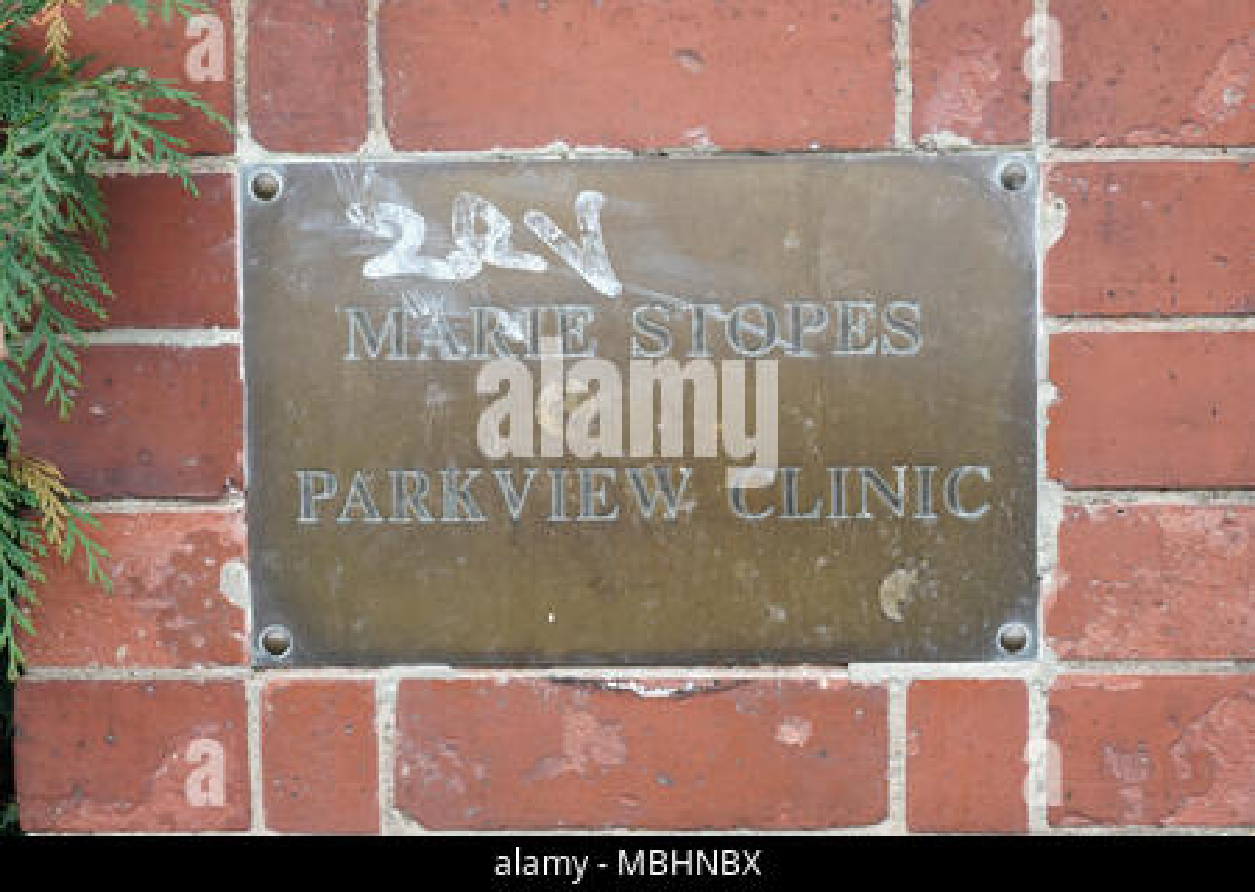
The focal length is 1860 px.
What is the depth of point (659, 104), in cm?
80.7
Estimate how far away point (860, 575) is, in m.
0.817
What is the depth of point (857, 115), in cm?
80.4
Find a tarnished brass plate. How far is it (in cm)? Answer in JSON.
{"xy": [598, 491], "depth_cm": 81.9}
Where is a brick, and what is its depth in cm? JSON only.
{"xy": [637, 754], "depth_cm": 81.9}
